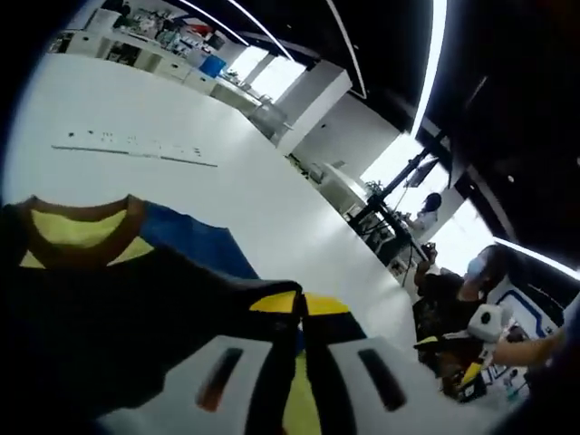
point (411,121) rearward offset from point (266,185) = 3.29 metres.
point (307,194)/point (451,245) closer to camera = Point (307,194).
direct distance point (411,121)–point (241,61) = 6.18 metres.
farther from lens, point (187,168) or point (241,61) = Point (241,61).
